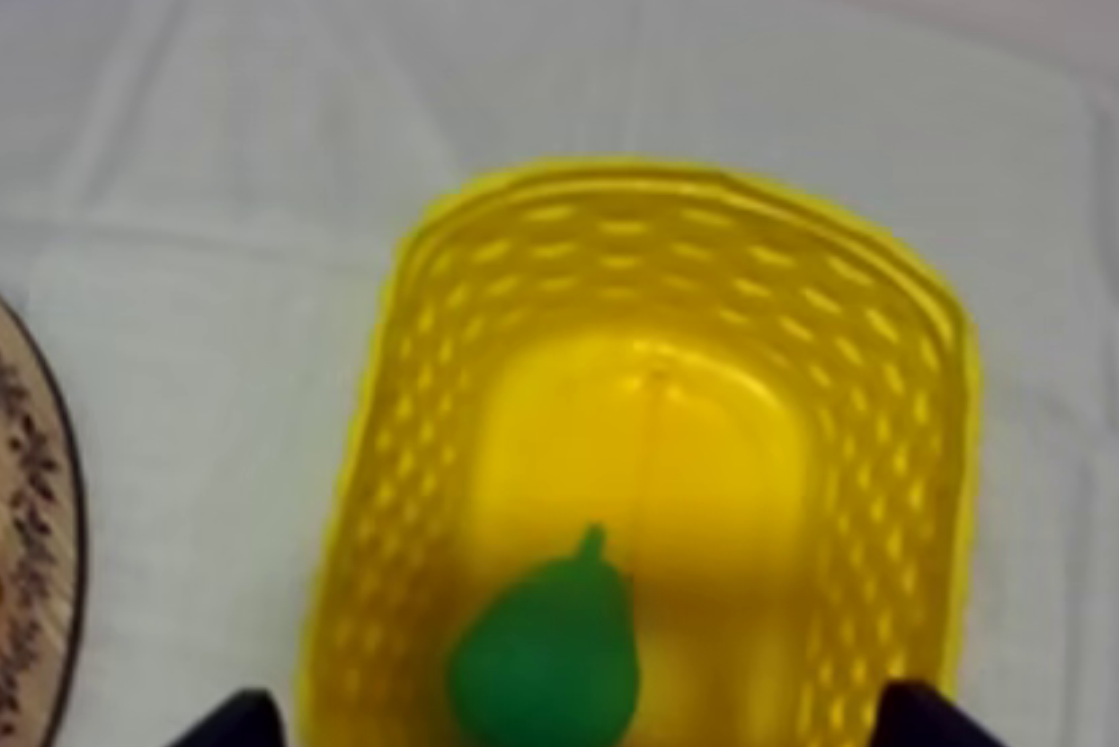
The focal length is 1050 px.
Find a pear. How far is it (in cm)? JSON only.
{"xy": [548, 667], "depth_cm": 31.8}
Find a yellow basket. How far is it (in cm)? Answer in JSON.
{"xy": [373, 519], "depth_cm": 30.4}
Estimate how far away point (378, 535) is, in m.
0.309
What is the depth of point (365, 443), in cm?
29.1
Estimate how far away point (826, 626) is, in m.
0.359
